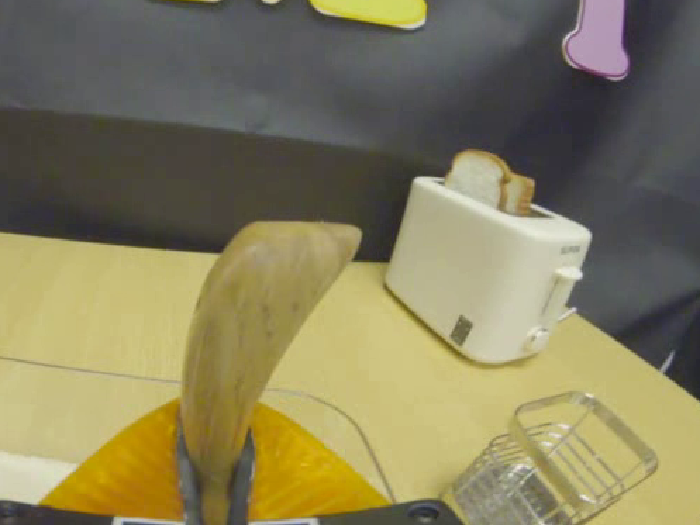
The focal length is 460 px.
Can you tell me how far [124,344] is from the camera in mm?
338

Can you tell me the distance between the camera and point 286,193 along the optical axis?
58.3cm

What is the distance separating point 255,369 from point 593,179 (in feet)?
2.411

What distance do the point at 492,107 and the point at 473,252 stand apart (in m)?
0.267

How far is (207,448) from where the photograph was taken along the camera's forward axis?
0.099 meters

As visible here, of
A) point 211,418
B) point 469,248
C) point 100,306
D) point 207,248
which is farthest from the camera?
point 207,248

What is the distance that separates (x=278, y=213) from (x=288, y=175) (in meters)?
0.058

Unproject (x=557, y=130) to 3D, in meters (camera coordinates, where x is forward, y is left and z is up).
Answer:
(0.627, -0.326, 0.209)

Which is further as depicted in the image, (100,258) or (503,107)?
(503,107)

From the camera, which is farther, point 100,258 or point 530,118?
point 530,118

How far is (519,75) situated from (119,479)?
2.200 ft

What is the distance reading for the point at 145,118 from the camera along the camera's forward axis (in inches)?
19.67

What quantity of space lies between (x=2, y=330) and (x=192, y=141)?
34.3 cm

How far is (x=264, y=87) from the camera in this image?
0.520 metres

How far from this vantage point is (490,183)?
1.635 feet

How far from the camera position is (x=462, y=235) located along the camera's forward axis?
1.574 feet

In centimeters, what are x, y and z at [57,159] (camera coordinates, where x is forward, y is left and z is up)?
(49.4, 36.7, 15.1)

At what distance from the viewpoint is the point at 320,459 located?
0.109m

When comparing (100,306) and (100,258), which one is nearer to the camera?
(100,306)

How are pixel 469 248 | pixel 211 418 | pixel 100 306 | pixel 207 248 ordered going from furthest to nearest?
pixel 207 248 → pixel 469 248 → pixel 100 306 → pixel 211 418

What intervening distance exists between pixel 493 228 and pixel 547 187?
0.969 feet

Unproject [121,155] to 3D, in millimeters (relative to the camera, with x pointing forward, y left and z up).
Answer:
(512, 278, 153)

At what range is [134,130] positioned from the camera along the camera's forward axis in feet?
1.648
